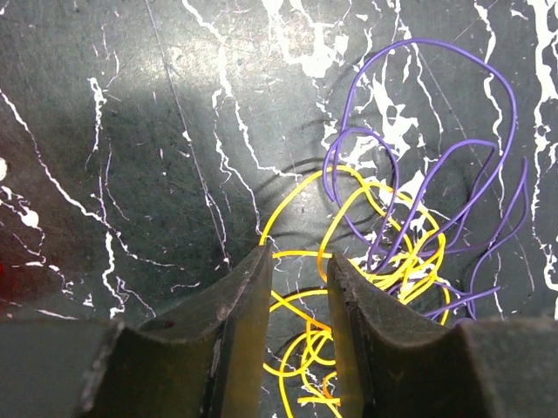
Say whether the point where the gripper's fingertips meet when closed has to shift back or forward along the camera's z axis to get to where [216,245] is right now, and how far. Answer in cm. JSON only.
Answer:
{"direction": "forward", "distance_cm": 2.7}

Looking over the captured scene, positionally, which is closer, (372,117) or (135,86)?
(135,86)

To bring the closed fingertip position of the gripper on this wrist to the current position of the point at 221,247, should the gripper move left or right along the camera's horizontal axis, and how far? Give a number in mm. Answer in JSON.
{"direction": "left", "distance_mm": 34}

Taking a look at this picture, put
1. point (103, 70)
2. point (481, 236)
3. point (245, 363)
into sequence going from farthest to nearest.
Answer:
point (481, 236)
point (103, 70)
point (245, 363)

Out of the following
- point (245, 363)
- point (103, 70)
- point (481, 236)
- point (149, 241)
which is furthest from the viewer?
point (481, 236)

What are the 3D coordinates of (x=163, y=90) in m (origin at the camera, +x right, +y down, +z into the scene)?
(-0.046, -0.048, 0.154)

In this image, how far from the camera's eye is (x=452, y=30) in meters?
0.178

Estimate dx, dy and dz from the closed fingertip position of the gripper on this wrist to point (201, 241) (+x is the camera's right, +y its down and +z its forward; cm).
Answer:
(-4.2, -0.4, 2.5)

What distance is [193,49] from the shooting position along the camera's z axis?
15.3 centimetres

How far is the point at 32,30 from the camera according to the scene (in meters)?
0.139

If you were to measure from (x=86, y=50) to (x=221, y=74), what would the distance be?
0.050m

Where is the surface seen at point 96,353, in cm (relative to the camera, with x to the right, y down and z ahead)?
(-1.6, 1.3, 3.3)

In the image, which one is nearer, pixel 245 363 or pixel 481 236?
pixel 245 363

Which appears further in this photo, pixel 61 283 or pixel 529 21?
pixel 529 21

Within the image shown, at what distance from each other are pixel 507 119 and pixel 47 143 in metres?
0.222

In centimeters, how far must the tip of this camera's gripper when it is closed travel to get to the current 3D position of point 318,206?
4.2

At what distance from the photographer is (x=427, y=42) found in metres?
0.177

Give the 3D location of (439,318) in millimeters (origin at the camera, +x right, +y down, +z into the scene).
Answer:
(98, 67, 222)

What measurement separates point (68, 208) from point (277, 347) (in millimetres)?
119

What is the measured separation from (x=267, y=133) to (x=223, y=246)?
56 millimetres

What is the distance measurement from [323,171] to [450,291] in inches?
4.55

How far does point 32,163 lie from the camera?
0.150 meters

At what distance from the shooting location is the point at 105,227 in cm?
16.2

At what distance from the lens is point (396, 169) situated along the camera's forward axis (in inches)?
7.37

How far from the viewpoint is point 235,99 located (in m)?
0.162

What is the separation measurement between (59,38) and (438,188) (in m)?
0.184

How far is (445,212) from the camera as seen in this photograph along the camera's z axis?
0.204 m
